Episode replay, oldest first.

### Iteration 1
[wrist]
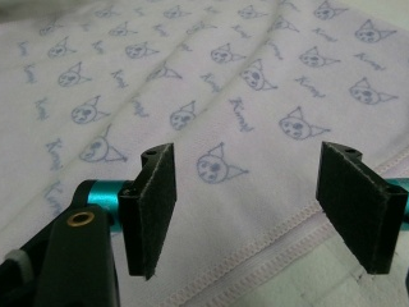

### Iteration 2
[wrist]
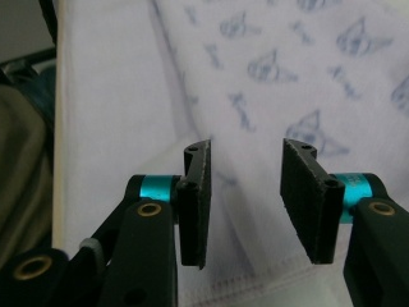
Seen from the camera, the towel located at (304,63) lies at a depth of 18 cm.
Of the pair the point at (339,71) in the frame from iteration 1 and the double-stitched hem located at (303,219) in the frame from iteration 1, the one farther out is the point at (339,71) in the frame from iteration 1.
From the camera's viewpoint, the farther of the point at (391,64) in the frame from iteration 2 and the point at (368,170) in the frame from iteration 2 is the point at (391,64) in the frame from iteration 2.
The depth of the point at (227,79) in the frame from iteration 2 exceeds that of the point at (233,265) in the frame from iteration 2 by 6 cm.
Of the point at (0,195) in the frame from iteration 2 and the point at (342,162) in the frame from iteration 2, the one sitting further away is the point at (0,195) in the frame from iteration 2.
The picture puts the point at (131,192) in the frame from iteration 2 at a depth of 8 cm.
